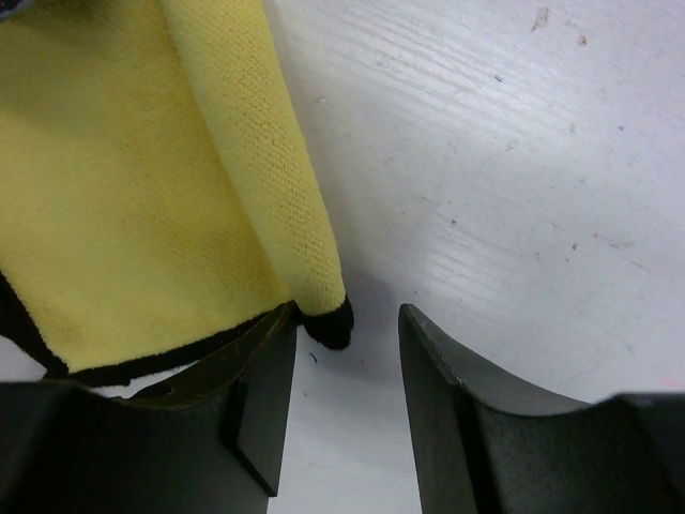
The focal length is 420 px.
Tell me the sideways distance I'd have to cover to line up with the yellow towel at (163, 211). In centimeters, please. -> 6.5 left
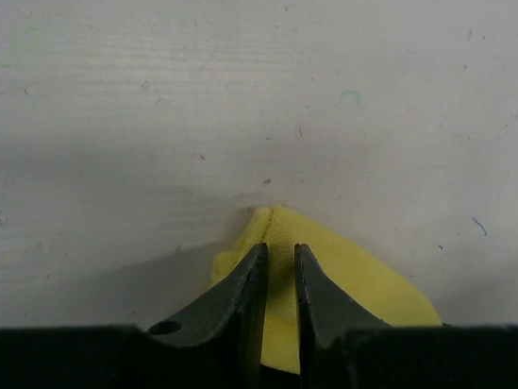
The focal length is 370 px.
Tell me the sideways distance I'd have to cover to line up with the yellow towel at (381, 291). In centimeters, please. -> 5.0 right
